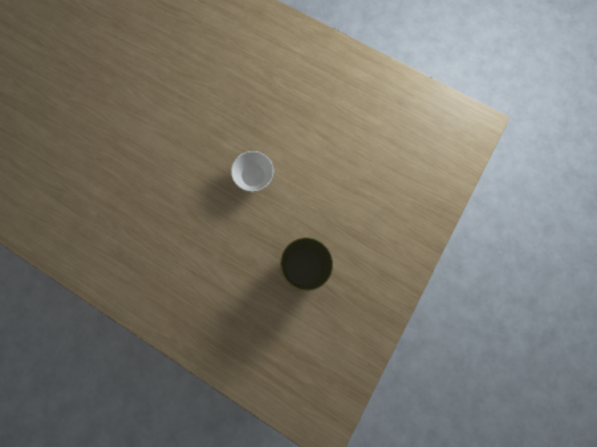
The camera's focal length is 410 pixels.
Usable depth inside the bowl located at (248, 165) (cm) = 4.2cm
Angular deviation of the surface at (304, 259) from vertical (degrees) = 90 degrees
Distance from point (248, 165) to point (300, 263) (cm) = 30.6cm
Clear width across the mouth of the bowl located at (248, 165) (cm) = 10.9cm
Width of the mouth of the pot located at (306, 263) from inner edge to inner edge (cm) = 12.1cm
